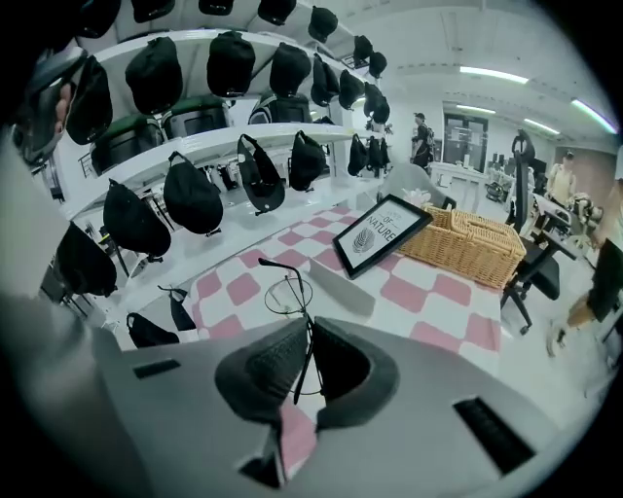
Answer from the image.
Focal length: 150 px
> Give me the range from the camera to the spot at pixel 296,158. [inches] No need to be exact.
approx. 21 inches
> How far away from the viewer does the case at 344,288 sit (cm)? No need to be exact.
approx. 24 centimeters
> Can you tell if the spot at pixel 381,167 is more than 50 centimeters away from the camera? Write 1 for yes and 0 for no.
1
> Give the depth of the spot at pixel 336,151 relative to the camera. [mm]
approx. 1480 millimeters
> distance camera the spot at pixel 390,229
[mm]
approx. 286 millimeters
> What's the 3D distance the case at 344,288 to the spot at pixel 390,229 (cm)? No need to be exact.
approx. 16 centimeters
